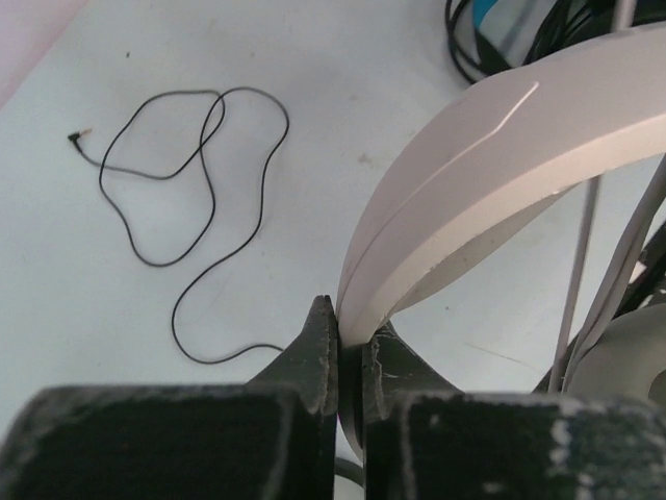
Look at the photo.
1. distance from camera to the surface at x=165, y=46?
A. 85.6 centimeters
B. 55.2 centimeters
B
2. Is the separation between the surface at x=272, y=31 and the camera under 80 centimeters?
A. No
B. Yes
B
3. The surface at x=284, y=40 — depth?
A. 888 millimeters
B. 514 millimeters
B
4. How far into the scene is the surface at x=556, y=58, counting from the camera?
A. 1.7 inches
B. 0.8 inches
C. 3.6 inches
C
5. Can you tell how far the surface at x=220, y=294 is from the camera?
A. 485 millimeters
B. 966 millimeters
A
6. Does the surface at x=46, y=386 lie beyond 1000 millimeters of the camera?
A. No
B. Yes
A
